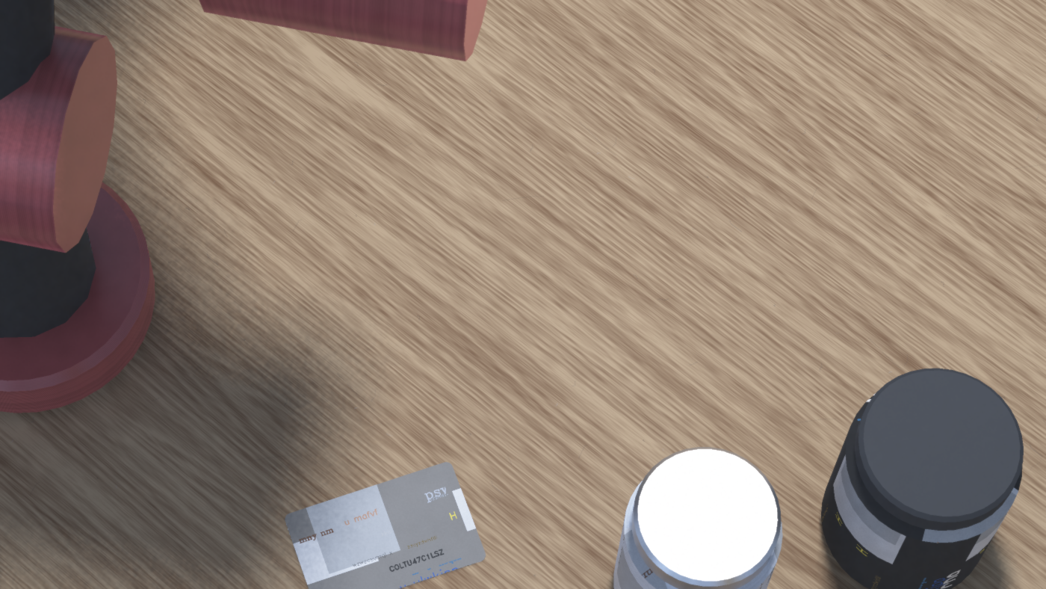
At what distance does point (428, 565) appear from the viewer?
4.066 feet

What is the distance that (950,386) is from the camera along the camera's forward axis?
117.3 cm

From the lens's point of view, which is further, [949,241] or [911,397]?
[949,241]

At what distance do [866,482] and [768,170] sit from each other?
0.765 feet

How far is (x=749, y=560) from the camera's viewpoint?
1.142 metres

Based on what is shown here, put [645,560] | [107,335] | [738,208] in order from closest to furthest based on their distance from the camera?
[645,560] < [107,335] < [738,208]

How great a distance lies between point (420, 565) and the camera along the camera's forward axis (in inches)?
48.79

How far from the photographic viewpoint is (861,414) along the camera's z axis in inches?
46.64

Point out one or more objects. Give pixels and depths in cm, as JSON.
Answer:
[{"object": "card", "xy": [387, 534], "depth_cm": 124.6}]

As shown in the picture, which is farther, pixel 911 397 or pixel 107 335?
pixel 107 335

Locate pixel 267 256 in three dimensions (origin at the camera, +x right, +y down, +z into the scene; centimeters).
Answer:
(-13.0, -1.9, 130.7)

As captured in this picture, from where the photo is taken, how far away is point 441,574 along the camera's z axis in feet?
4.061

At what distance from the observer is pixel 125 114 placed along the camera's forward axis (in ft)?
4.395

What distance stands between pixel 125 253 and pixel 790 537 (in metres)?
0.355

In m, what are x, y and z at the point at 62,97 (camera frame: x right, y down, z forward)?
(-0.193, -0.083, 1.079)

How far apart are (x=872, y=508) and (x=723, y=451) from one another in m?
0.073

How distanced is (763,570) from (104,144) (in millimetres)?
354

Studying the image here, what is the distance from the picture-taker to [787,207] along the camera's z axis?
1.329m
